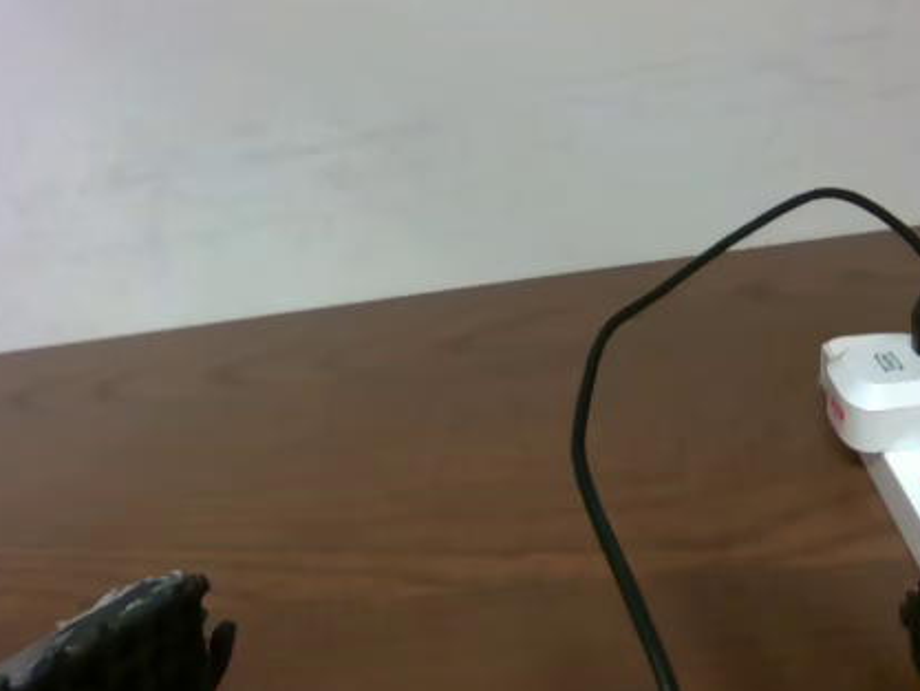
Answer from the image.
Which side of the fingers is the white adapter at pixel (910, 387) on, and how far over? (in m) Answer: Roughly 0.163 m right for the white adapter at pixel (910, 387).
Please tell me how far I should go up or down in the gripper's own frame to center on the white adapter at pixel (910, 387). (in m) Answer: The TCP, moving up or down in the gripper's own frame to center on the white adapter at pixel (910, 387), needs to go 0.068 m down.
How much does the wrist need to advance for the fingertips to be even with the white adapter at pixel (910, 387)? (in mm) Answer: Close to 217 mm.
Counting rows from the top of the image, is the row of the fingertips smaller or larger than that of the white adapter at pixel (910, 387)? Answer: The row number is larger for the fingertips.
